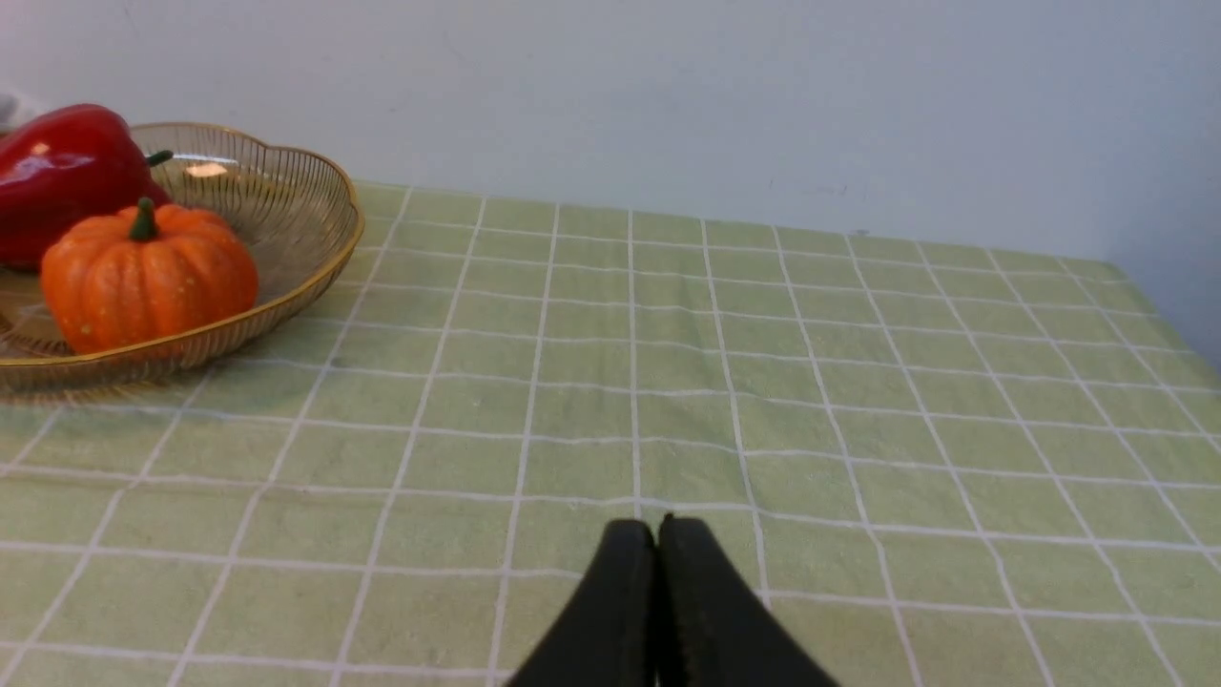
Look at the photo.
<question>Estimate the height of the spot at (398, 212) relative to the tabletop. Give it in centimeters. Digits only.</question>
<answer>0.0</answer>
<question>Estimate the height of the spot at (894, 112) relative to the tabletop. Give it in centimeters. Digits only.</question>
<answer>9.0</answer>
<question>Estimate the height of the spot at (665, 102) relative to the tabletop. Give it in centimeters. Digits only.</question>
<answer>7.8</answer>
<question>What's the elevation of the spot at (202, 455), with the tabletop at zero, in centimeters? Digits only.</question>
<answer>0.0</answer>
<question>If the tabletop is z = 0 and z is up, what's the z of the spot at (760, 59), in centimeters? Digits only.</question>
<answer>11.2</answer>
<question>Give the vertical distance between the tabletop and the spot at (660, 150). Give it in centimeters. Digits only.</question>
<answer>4.6</answer>
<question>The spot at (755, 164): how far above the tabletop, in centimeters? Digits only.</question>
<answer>4.4</answer>
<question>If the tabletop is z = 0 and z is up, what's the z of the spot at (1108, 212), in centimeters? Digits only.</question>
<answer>3.9</answer>
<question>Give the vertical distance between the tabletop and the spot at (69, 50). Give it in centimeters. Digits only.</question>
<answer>6.4</answer>
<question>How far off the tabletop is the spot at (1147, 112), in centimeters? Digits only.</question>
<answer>11.0</answer>
